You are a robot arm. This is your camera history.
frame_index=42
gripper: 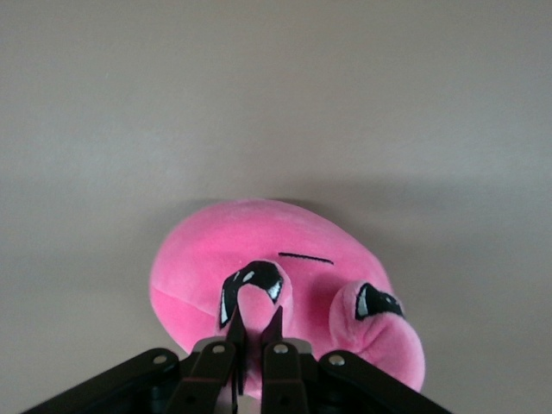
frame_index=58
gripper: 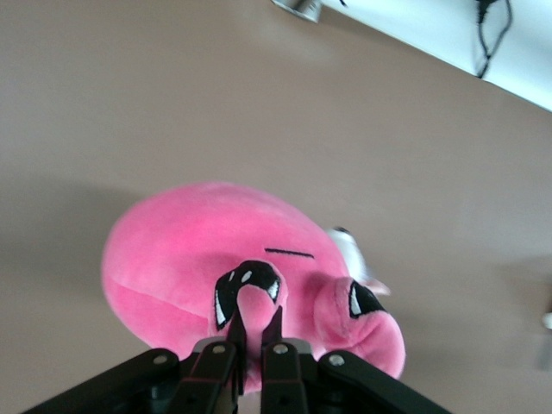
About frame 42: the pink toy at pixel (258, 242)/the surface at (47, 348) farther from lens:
the surface at (47, 348)
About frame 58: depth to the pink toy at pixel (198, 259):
19.2 centimeters
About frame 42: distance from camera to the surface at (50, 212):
31.6 centimeters
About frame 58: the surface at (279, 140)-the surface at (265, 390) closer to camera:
the surface at (265, 390)
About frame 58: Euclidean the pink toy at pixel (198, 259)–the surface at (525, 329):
90.5 centimeters
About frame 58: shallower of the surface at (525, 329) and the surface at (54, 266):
the surface at (54, 266)
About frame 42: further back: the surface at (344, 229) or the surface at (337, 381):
the surface at (344, 229)
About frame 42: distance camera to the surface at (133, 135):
31.2 centimeters
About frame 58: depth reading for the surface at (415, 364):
68.7 centimeters
